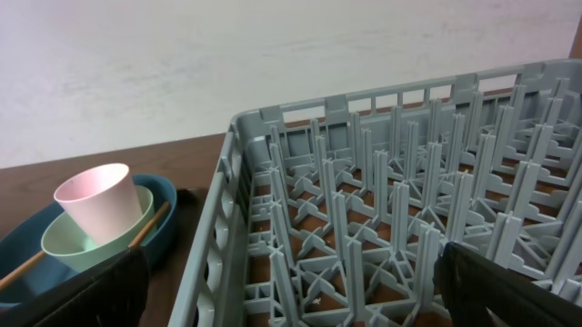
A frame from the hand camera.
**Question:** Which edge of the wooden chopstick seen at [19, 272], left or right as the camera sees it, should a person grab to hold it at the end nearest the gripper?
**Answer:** Right.

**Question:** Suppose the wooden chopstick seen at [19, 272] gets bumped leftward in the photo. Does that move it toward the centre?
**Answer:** No.

